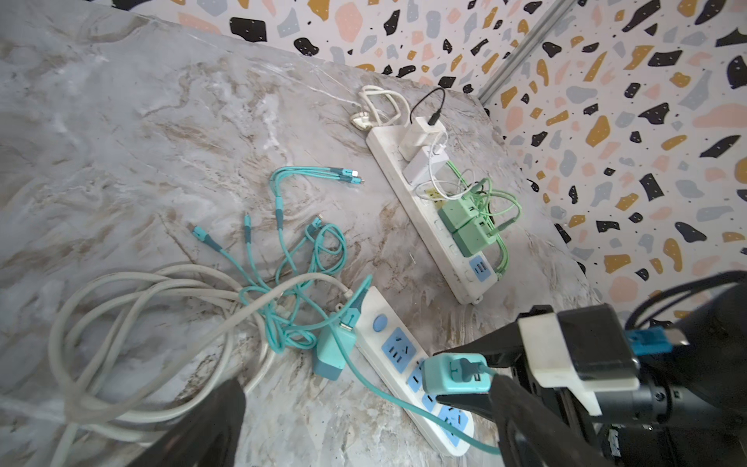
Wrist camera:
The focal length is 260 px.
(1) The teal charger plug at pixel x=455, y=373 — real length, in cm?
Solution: roughly 5.5 centimetres
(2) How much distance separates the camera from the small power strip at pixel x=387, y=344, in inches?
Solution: roughly 11.1 inches
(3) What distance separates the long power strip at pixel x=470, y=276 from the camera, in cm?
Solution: roughly 38.6 centimetres
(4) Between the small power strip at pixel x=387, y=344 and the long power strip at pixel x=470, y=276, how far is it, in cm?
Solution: roughly 17.5 centimetres
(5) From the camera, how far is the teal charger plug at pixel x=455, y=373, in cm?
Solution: roughly 19.3 centimetres
